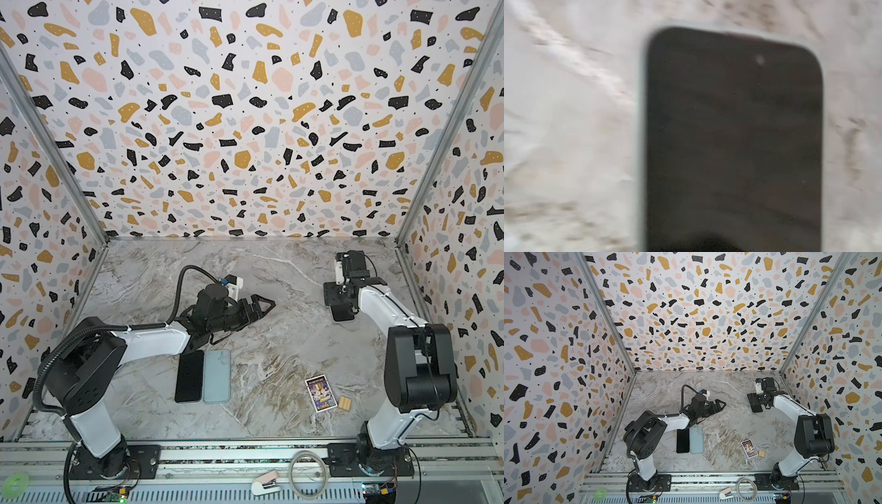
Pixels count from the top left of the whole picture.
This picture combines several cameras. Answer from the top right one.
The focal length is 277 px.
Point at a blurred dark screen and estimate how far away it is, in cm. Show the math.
Position in the image: (734, 178)
Endpoints: (644, 221), (821, 223)
Span in the image = √((821 - 644)² + (223 - 221)²) = 177 px
Actual span ≈ 10.0 cm
Depth = focal length · actual span / span in the image = 277 · 10.0 / 177 = 15.6 cm
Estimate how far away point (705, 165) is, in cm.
15.8
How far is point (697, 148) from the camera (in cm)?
15.8
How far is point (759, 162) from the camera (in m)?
0.158
